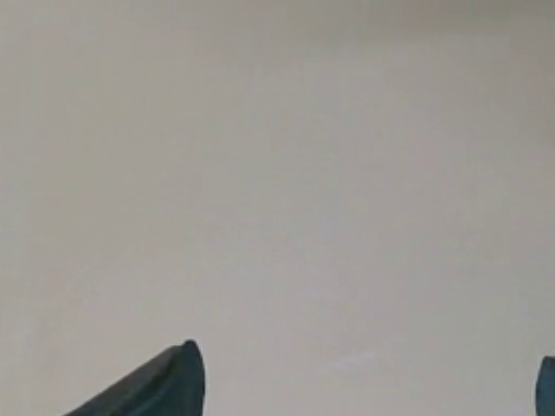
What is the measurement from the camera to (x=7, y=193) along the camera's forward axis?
24.3 cm

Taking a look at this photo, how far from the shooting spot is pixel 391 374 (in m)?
0.22

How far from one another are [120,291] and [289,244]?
5.4 centimetres

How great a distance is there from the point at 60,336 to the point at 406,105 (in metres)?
0.13

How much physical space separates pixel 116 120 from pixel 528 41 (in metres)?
0.10

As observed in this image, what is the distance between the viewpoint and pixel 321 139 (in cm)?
20.3

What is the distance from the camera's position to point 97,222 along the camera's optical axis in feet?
0.77

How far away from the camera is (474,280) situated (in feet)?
0.65

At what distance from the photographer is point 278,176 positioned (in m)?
0.21

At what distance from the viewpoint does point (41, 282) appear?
24.9 centimetres

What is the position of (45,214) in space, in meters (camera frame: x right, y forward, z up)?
(-0.063, 0.240, -0.002)

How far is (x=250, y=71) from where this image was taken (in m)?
0.20

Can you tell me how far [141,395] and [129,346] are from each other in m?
0.13

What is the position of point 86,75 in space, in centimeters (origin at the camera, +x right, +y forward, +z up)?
(-4.8, 22.1, 3.3)

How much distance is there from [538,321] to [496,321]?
0.01 m

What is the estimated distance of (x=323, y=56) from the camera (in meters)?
0.20

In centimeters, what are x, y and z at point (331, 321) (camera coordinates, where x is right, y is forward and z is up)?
(1.4, 21.7, -3.0)

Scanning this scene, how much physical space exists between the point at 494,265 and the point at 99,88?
10.9 centimetres

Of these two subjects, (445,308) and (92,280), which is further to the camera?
(92,280)
